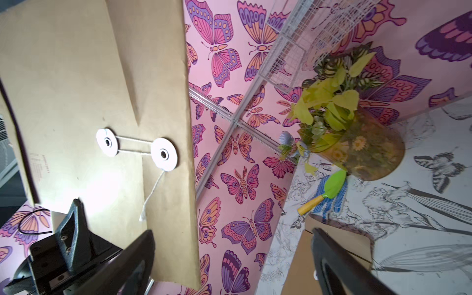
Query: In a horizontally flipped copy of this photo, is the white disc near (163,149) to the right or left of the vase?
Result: Right
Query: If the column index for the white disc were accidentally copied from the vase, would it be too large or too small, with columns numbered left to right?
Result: Too large
